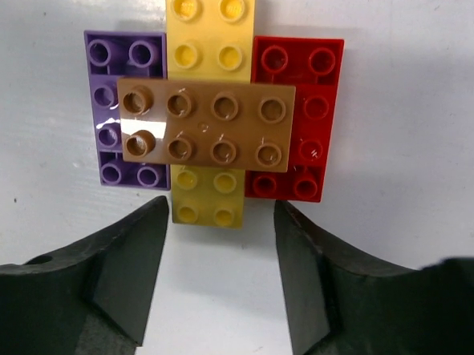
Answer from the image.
Decreasing the gripper's distance from the purple brick at pixel (x=116, y=172) requires a lateral move to the left.
In this photo, the way the tan lego at pixel (x=191, y=123) must go, left or right, to reach the purple brick at pixel (x=116, y=172) is left.
